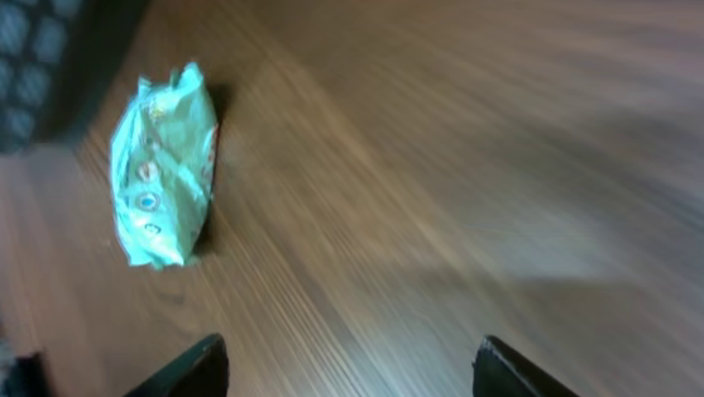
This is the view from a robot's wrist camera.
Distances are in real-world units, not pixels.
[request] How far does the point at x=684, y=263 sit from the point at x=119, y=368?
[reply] 351 mm
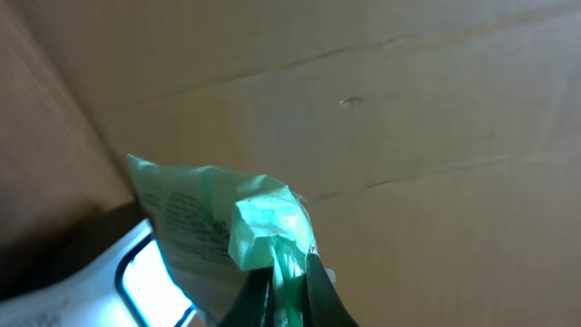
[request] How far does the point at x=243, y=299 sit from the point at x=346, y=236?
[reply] 294 mm
